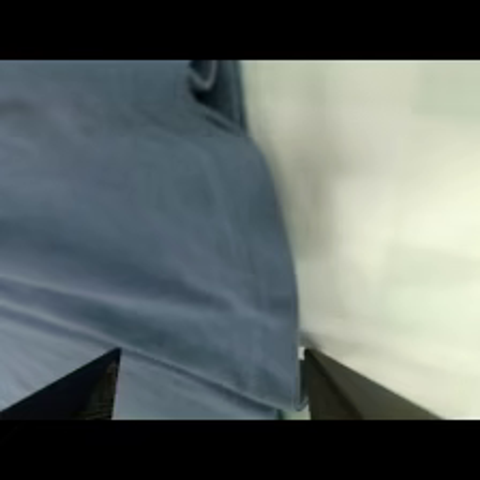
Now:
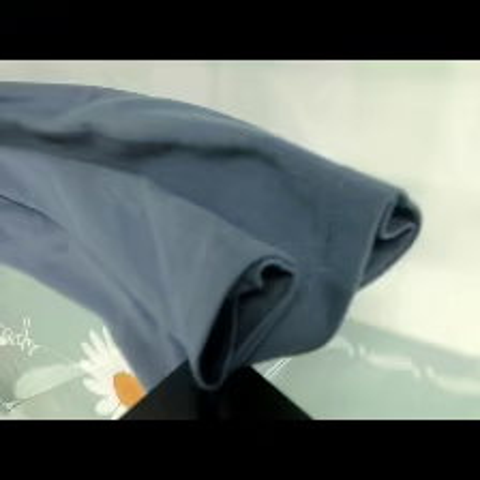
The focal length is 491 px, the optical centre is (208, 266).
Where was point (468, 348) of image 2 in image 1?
[352, 363]
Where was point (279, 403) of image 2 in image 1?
on the gripper
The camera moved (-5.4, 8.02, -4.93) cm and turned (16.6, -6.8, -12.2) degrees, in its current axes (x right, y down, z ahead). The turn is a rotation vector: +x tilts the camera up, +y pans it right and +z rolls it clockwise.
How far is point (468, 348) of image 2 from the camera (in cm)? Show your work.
In image 1: (352, 363)
Lens distortion: small
Without the rotation = (352, 363) rotated by (-16.6, 6.8, 12.2) degrees = (395, 574)
Disparity in y = 574 - 348 = 226 px
Pixels from centre = 574 - 266 = 308 px
Depth = (focal length * move down - pixels from centre * move ahead) / disparity = (491 * 8.02 - 308 * (-4.93)) / 226 = (3937.82 - (-1518.44)) / 226 = 5456.26 / 226 = 24.1 cm
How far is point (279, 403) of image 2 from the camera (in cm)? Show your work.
In image 1: it moves with the camera, so can't triangulate
Depth ≈ 14.1 cm
